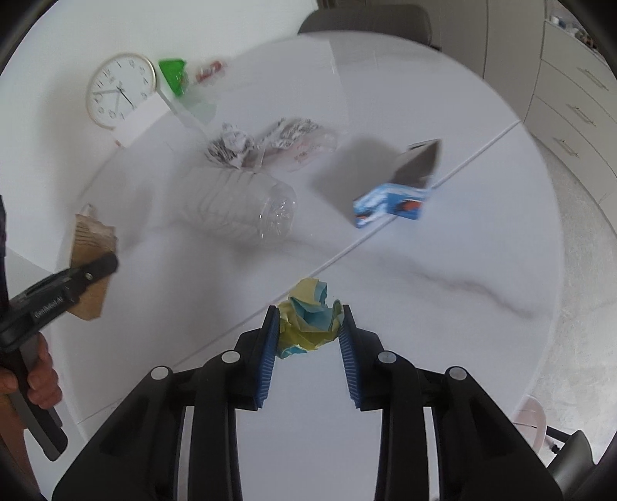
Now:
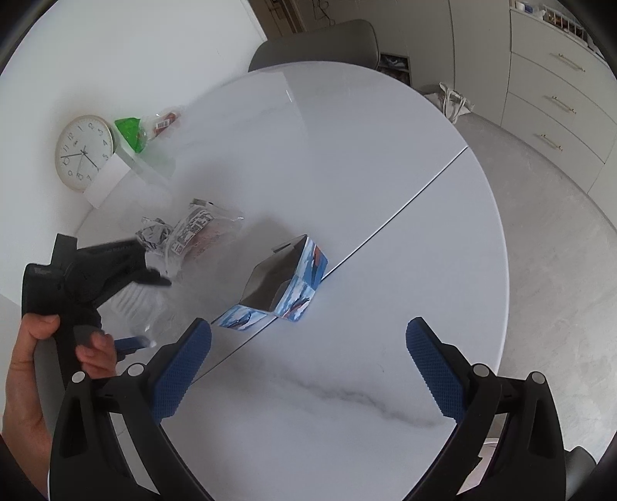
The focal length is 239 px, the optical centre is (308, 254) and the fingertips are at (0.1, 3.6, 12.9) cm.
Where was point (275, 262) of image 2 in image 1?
[413, 156]
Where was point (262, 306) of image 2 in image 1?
[411, 187]
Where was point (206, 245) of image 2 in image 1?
[306, 152]
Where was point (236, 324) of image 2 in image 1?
[365, 214]
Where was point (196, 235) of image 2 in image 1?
[304, 138]
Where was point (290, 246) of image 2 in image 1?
[425, 146]
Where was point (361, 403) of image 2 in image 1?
[481, 294]
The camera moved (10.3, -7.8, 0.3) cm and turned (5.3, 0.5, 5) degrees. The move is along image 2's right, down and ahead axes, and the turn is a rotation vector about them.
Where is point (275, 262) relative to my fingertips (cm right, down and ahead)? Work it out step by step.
Same point in image 1: (413, 156)
Lens distortion: too large to triangulate
Estimated depth ≈ 17.2 cm
Right of the camera = (x - centre x) · depth / focal length = (275 - 308) · 17.2 / 239 = -2.4 cm
Down from the camera = (y - centre y) · depth / focal length = (262 - 254) · 17.2 / 239 = 0.6 cm
From the fingertips = (right, down, depth) - fingertips = (-2.4, 0.6, 17.2) - (0.1, 3.6, 12.9) = (-2.5, -3.0, 4.3) cm
Between the fingers? no
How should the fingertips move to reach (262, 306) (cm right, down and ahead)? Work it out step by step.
Same point in image 1: (411, 187)
Lens distortion: too large to triangulate
Estimated depth ≈ 15.8 cm
Right of the camera ≈ -3.1 cm
Down from the camera ≈ 3.6 cm
From the fingertips = (right, down, depth) - fingertips = (-3.1, 3.6, 15.8) - (0.1, 3.6, 12.9) = (-3.2, 0.0, 2.9) cm
Between the fingers? no
